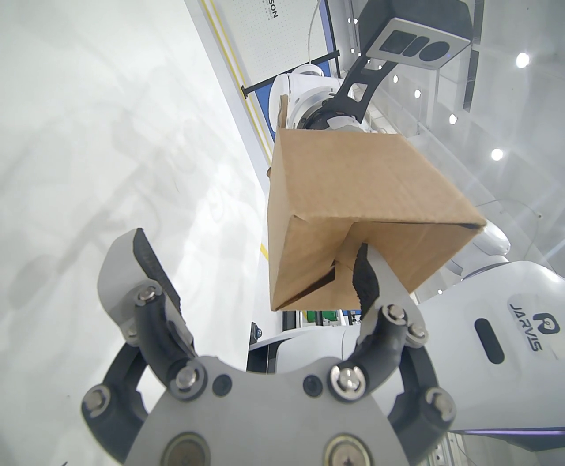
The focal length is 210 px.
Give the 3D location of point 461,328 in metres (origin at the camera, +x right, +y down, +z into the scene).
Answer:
(0.325, 0.156, 0.339)

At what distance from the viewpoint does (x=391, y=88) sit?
5.07 metres

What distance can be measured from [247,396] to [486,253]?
1.948ft

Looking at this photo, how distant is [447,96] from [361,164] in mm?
5432

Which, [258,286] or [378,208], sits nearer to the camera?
[378,208]

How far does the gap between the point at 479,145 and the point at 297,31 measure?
350.1cm

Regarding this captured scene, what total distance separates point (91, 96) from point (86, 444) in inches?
11.41

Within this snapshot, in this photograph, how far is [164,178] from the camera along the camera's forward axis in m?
0.27

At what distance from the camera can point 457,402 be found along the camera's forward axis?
0.30 metres

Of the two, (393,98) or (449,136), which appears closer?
(449,136)

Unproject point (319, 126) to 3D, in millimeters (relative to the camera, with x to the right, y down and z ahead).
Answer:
(49, -108, 204)

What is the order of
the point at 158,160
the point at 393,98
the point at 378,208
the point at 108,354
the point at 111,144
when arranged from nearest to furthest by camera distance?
the point at 378,208 < the point at 108,354 < the point at 111,144 < the point at 158,160 < the point at 393,98

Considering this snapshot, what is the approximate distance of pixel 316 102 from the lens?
0.22 m

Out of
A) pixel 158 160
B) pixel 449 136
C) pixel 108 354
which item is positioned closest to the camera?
pixel 108 354

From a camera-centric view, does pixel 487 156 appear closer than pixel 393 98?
Yes

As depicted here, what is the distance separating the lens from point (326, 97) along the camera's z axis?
0.22m

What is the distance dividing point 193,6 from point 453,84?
14.138 feet

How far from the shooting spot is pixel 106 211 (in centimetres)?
18.7

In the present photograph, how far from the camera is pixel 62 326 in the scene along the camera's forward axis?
0.14 metres

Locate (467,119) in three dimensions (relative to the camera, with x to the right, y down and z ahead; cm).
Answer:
(342.8, -202.7, 340.5)

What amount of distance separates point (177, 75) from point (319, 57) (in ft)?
8.93

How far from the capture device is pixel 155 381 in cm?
20.3

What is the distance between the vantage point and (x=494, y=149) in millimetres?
3063
